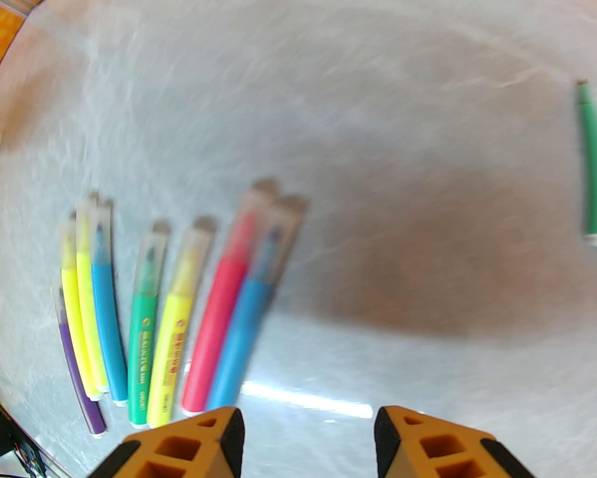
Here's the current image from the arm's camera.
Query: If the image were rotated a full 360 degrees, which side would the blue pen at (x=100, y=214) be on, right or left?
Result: left
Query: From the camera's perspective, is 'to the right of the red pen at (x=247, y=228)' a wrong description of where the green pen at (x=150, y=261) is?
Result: yes
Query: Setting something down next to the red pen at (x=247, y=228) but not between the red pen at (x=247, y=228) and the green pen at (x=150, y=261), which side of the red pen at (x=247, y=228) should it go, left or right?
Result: right
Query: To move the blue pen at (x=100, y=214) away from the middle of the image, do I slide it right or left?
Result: left
